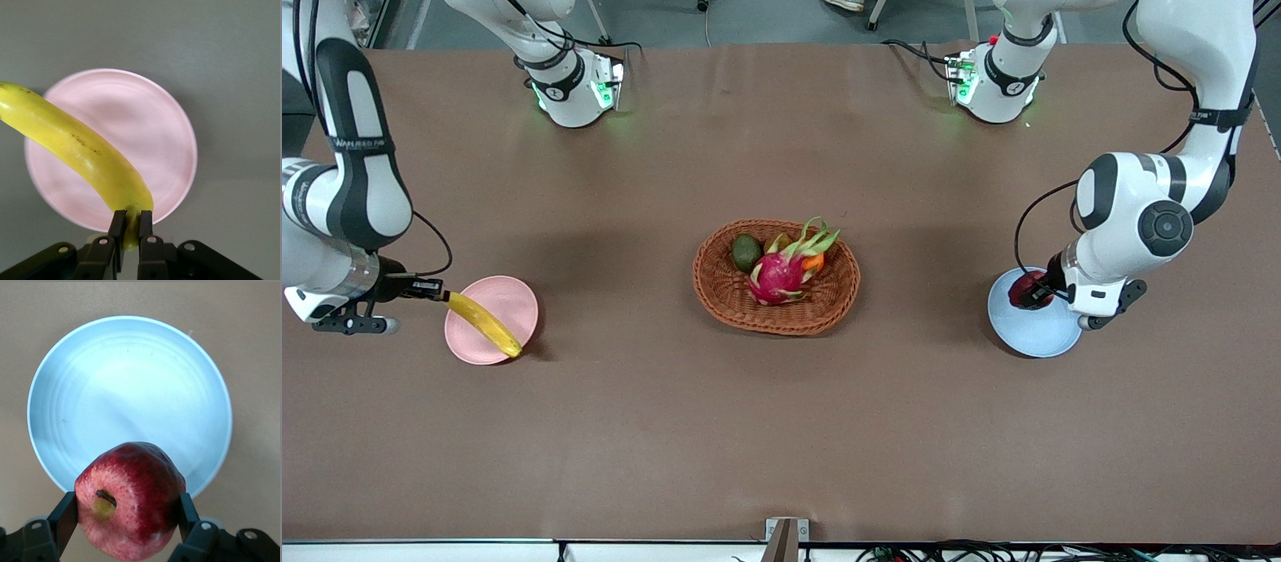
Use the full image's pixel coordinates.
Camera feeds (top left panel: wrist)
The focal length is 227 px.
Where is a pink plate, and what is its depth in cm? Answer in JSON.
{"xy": [152, 141], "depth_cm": 27.1}
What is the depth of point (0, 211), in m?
0.314
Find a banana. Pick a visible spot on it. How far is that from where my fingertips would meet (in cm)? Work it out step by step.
Where the fingertips would meet: pixel (133, 223), depth ≈ 16.4 cm
Banana: pixel (71, 146), depth ≈ 16.8 cm
Forward = object depth − fingertip depth = 16.8 − 16.4 = 0.4 cm
Right of the fingertips ≈ -4.6 cm
Down from the fingertips ≈ -5.5 cm
Distance = √(forward² + right² + down²) = √(0.4² + (-4.6)² + (-5.5)²) = 7.2 cm
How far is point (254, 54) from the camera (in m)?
0.247
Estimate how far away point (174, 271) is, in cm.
10.7
